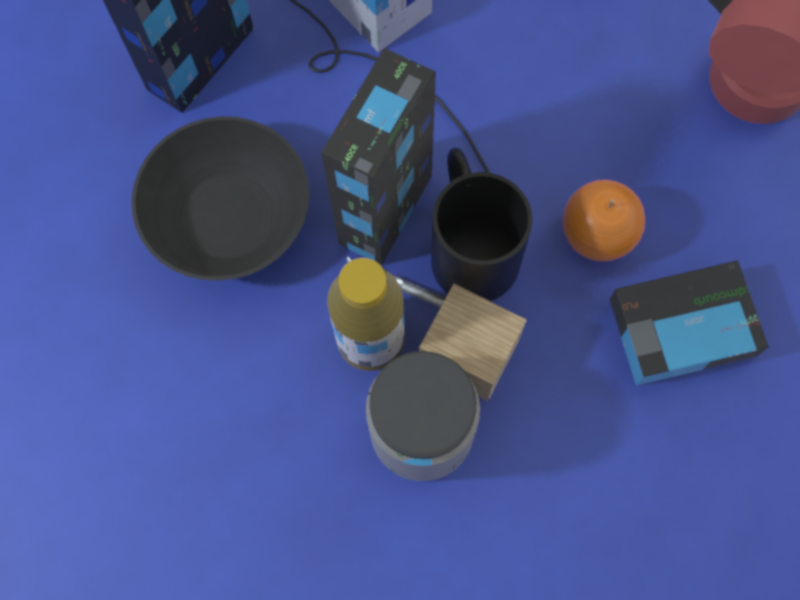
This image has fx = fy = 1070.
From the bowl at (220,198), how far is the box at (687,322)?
about 36.9 centimetres
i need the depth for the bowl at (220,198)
about 84.0 centimetres
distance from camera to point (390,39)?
about 87.8 centimetres
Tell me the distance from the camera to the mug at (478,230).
about 82.9 centimetres
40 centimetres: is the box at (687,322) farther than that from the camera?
yep
